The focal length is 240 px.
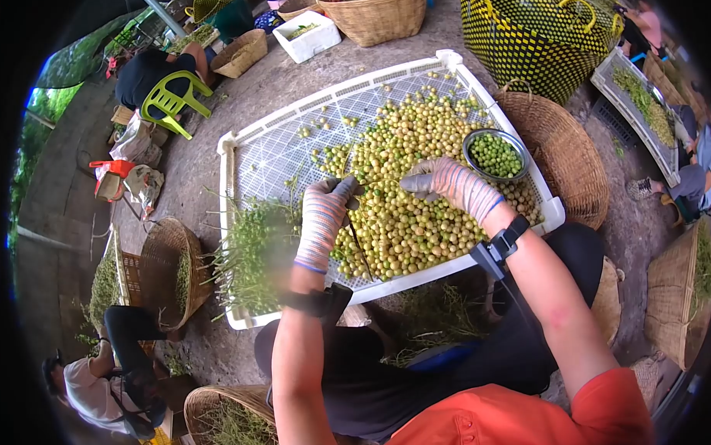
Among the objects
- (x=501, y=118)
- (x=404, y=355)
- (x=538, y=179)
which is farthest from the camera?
(x=404, y=355)

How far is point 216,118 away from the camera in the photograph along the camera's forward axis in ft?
4.43

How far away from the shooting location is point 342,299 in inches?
13.27

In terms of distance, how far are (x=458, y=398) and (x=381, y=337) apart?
1.264 ft

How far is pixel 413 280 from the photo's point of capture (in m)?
0.43

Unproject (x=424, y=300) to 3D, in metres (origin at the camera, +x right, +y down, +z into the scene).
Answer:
(0.196, 0.226, 0.640)

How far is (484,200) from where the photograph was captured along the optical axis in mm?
292

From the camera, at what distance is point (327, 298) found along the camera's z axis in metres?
0.31

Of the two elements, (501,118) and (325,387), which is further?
(501,118)

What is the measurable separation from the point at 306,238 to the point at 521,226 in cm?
28.6

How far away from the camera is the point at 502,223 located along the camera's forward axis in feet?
0.92

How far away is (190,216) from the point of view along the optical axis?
3.512ft

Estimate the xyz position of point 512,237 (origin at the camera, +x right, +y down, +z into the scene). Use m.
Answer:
(0.208, 0.019, 0.267)

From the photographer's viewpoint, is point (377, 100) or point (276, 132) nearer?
point (377, 100)

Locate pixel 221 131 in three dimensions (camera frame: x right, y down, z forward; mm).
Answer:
(-881, -588, 1291)

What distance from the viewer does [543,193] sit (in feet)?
1.31

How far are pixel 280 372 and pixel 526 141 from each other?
1.09 metres

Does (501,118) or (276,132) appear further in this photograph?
(276,132)

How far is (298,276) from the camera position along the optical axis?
0.29 meters

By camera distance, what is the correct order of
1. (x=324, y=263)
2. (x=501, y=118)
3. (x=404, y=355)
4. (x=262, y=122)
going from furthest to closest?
(x=262, y=122) → (x=404, y=355) → (x=501, y=118) → (x=324, y=263)

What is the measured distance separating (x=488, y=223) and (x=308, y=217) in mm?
252

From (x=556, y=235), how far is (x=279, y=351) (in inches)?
17.71

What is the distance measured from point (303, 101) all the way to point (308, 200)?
473 millimetres
